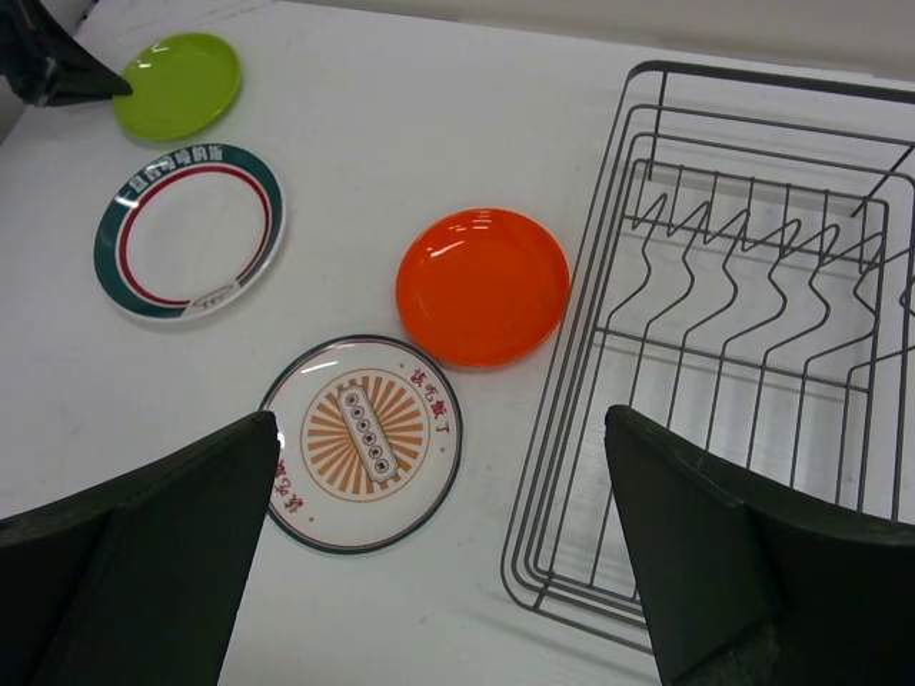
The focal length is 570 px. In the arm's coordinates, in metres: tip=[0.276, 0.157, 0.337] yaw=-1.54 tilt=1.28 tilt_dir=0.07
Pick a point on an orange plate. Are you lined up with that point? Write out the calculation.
Orange plate: pixel (483, 277)
Going straight down, the gripper lands at: (510, 530)
Error right in the picture ≈ -0.013 m
Error up in the picture ≈ 0.214 m
Picture right, in the arm's axes = (cos(yaw), sin(yaw)) = (cos(-1.54), sin(-1.54)) = (0.031, -1.000)
Picture up, in the arm's axes = (-sin(yaw), cos(yaw)) = (1.000, 0.031)
Move = error right × picture right + error up × picture up = -0.013 × (0.031, -1.000) + 0.214 × (1.000, 0.031) = (0.214, 0.020) m
New position = tip + move = (0.276, 0.157) + (0.214, 0.020) = (0.490, 0.177) m
Length of the move = √(0.214² + 0.020²) = 0.215 m
Lined up (within 0.02 m)? 0.215 ≥ 0.02, so no
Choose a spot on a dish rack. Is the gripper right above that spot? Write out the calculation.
Dish rack: pixel (741, 310)
Going straight down, the gripper lands at: (510, 530)
Error right in the picture ≈ 0.200 m
Error up in the picture ≈ 0.169 m
Picture right, in the arm's axes = (cos(yaw), sin(yaw)) = (cos(-1.54), sin(-1.54)) = (0.031, -1.000)
Picture up, in the arm's axes = (-sin(yaw), cos(yaw)) = (1.000, 0.031)
Move = error right × picture right + error up × picture up = 0.200 × (0.031, -1.000) + 0.169 × (1.000, 0.031) = (0.175, -0.195) m
New position = tip + move = (0.276, 0.157) + (0.175, -0.195) = (0.451, -0.038) m
Length of the move = √(0.175² + (-0.195)²) = 0.262 m
Lined up (within 0.02 m)? 0.262 ≥ 0.02, so no
